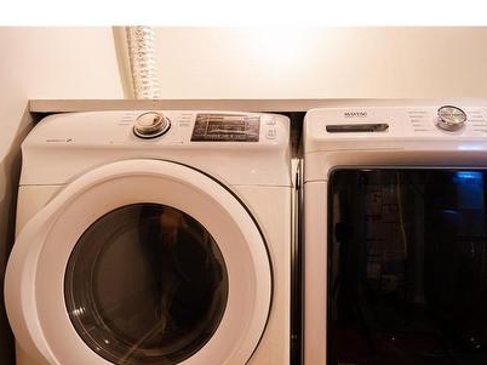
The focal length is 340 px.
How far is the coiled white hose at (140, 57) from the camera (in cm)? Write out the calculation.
Endpoints: (139, 25), (146, 99)
Actual size ≈ 27.4 cm
Size in the image = √((146 - 139)² + (99 - 25)²) = 74 px
Depth = focal length · actual size / size in the image = 340 · 27.4 / 74 = 125.9 cm
